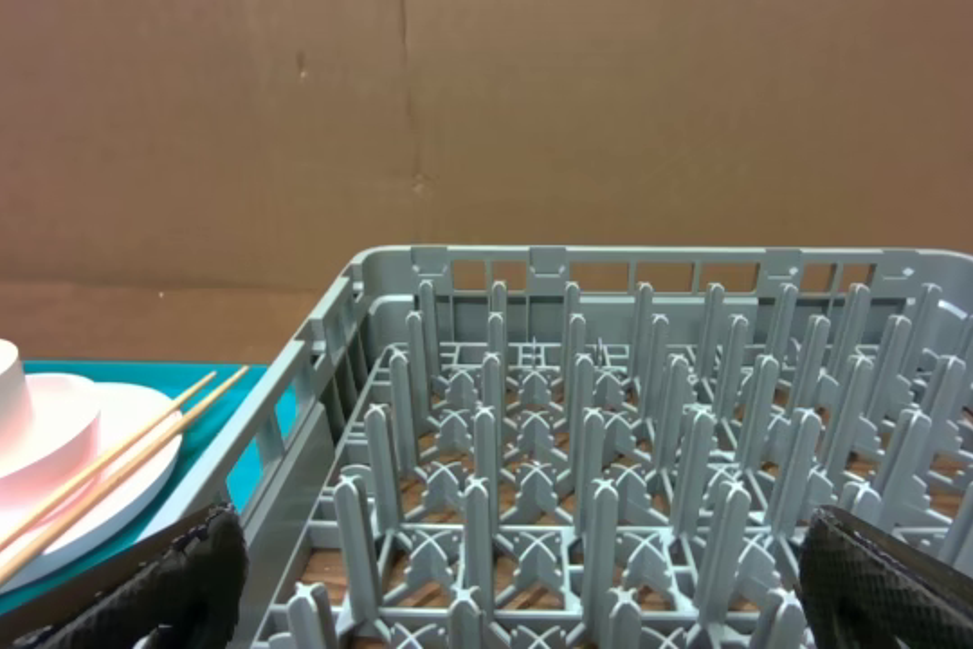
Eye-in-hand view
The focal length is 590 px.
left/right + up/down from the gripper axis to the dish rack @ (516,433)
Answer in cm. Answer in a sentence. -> The gripper should go 0.5 cm to the left and 15.9 cm down.
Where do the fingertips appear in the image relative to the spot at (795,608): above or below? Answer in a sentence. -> The fingertips appear above the spot at (795,608) in the image.
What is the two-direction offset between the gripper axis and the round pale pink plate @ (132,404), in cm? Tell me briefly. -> Shift 26.7 cm to the left and 14.5 cm down.
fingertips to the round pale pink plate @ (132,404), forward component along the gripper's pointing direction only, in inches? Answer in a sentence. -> Projected onto the approach axis, the distance from the fingertips to the round pale pink plate @ (132,404) comes to 10.4 in.
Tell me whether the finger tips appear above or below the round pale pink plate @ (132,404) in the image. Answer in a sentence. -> In the image, the finger tips are below the round pale pink plate @ (132,404).
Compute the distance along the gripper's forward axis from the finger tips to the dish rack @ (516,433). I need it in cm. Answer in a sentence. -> Depth-wise, along the approach, the dish rack @ (516,433) lies in front of the fingers by 25.3 cm.
